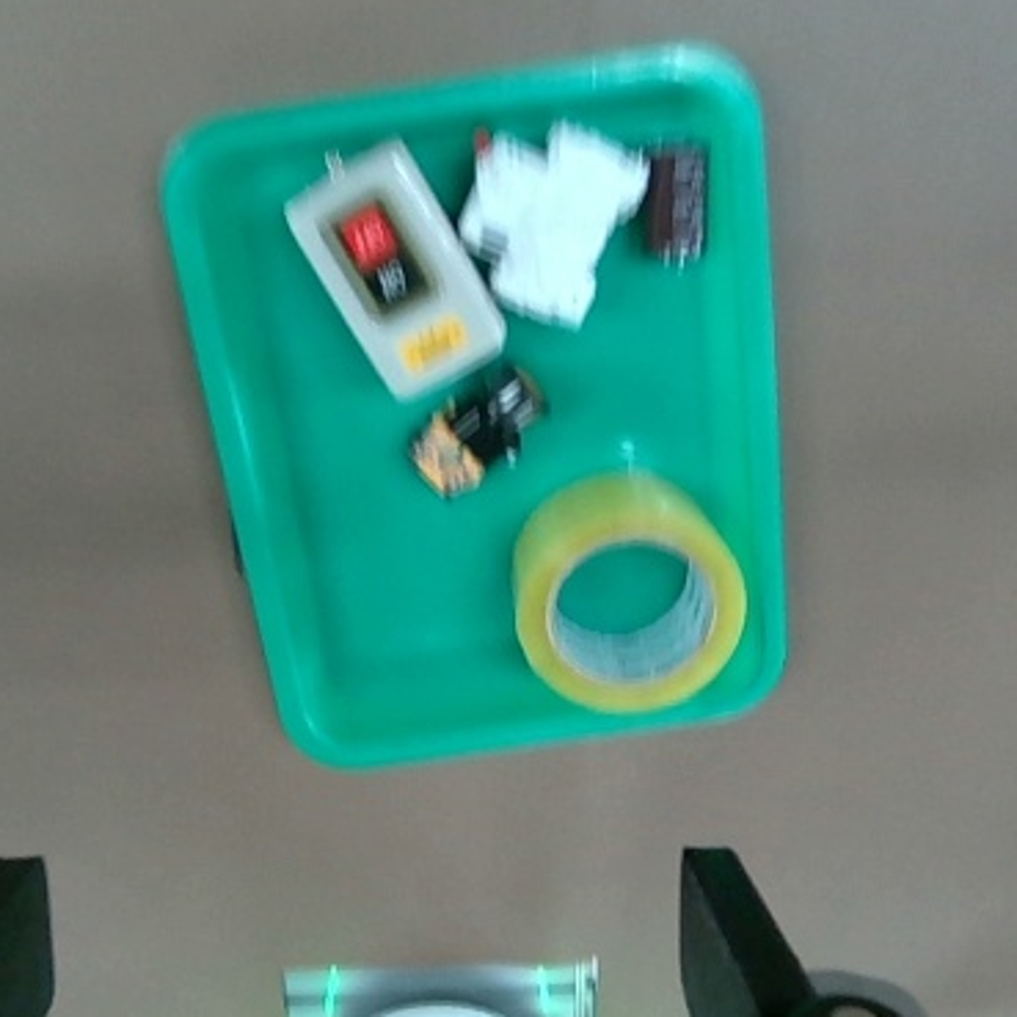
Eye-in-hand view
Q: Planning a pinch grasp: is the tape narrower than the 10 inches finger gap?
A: yes
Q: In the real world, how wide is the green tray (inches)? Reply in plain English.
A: Side to side, the width of the green tray is about 10.3 inches.
